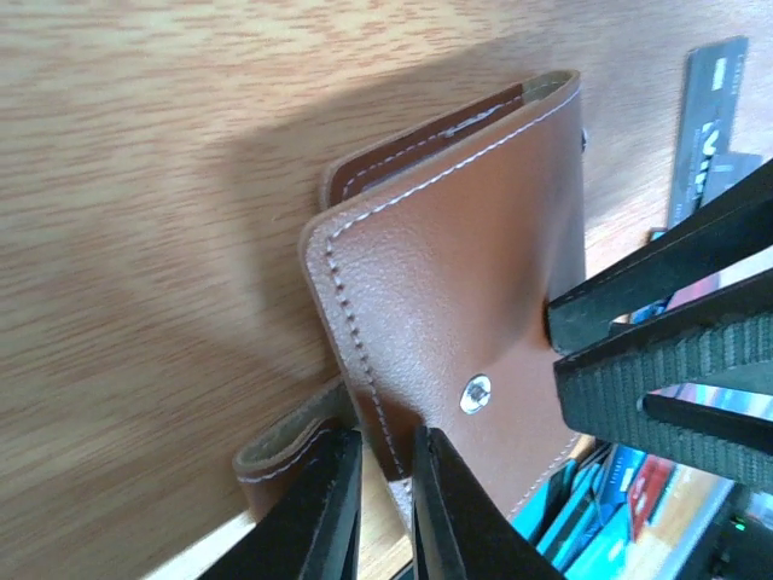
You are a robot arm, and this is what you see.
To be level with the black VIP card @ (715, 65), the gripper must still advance 12.3 cm.
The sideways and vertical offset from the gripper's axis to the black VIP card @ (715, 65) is 12.1 cm to the right and 7.0 cm up.
